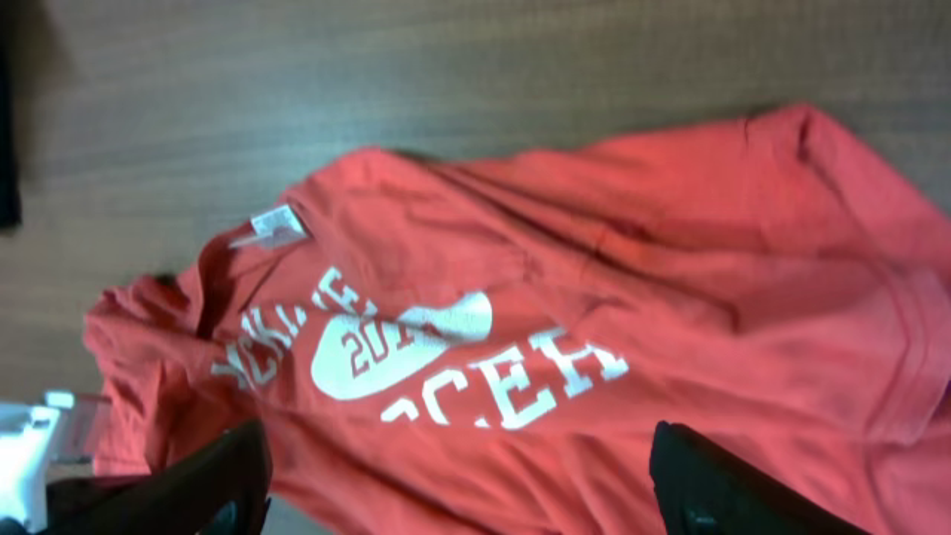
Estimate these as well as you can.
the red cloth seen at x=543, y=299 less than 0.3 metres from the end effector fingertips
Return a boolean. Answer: true
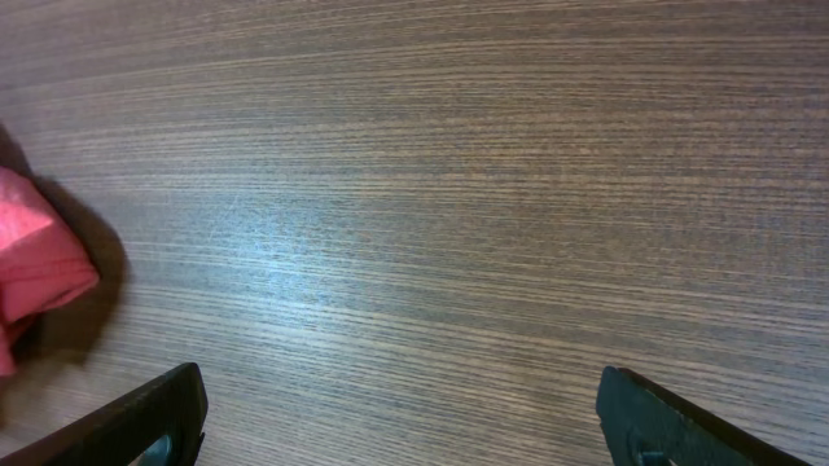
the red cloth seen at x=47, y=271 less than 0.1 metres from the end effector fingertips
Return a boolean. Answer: false
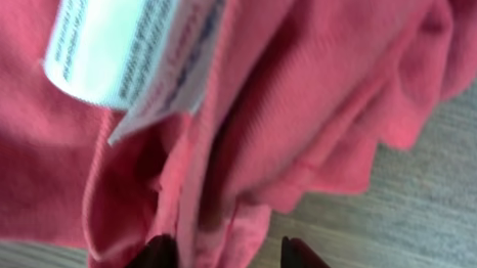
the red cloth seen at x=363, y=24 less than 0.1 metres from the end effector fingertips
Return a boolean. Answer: true
